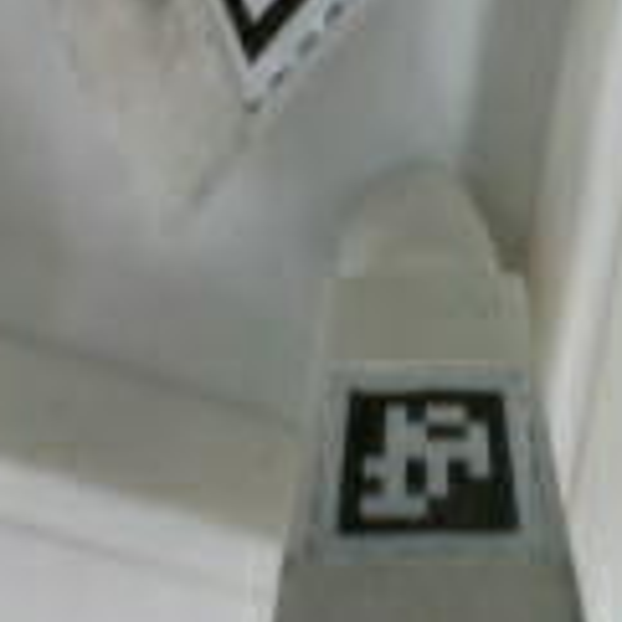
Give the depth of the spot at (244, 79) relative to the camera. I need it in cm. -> From the lens, the spot at (244, 79) is about 12.0 cm away.
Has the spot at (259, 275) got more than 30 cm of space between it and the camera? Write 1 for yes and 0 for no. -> 0
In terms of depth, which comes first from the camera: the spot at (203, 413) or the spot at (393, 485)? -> Weighing the spot at (203, 413) against the spot at (393, 485) for camera distance, the nearer is the spot at (393, 485).
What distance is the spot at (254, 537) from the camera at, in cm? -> The depth at the spot at (254, 537) is 14.3 cm.
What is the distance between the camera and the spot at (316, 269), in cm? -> The camera sees the spot at (316, 269) at a depth of 15.8 cm.
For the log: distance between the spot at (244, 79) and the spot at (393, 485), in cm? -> The distance from the spot at (244, 79) to the spot at (393, 485) is 5.1 cm.
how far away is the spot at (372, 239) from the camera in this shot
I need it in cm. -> The spot at (372, 239) has a depth from the camera of 14.2 cm.
